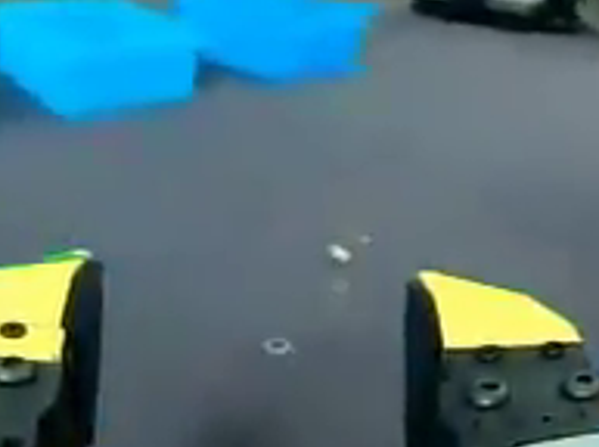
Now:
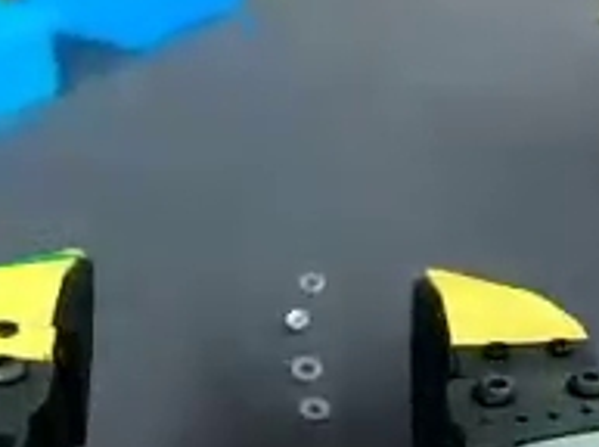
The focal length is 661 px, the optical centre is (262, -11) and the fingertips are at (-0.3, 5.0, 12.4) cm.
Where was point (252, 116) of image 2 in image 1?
[351, 139]
